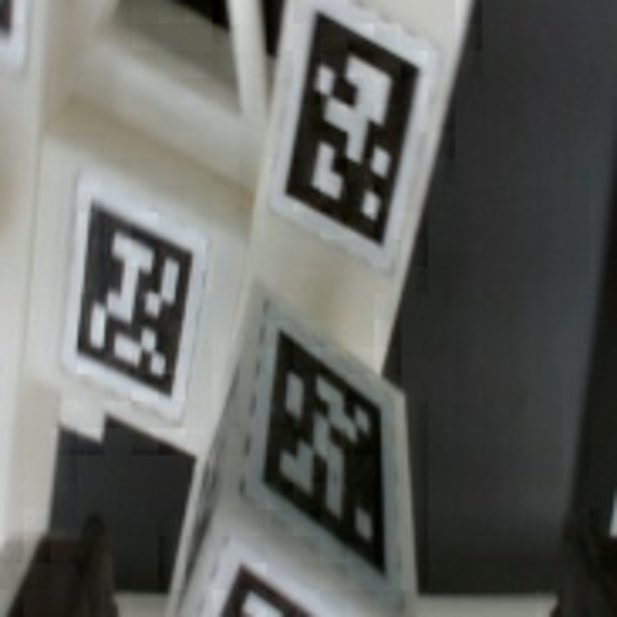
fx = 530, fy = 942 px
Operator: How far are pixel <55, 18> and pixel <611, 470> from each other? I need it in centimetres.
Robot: 23.6 cm
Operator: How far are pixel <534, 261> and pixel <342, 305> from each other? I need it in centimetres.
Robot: 12.8 cm
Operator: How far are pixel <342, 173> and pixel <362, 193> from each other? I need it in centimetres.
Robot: 0.5 cm
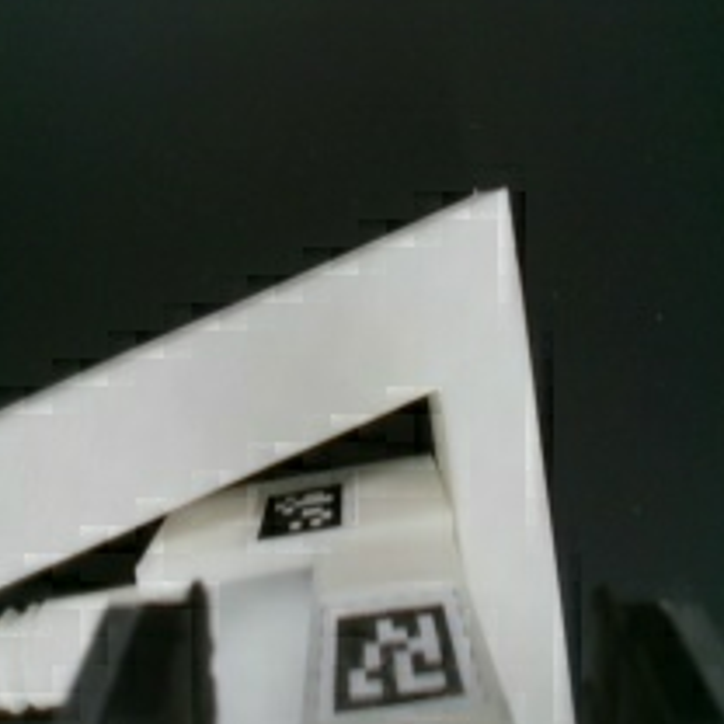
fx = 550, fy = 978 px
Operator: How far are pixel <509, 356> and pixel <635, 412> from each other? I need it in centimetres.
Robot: 5.4 cm
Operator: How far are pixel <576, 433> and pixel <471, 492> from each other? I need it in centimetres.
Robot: 4.5 cm
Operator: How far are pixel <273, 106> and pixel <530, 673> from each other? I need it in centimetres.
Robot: 10.0 cm
